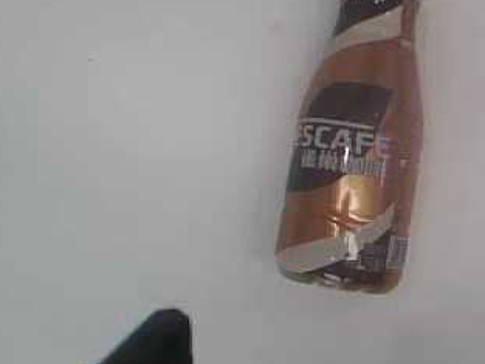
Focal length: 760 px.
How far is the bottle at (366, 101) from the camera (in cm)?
33.0
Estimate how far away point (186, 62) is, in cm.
36.9
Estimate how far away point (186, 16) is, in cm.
37.0
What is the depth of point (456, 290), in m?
0.370
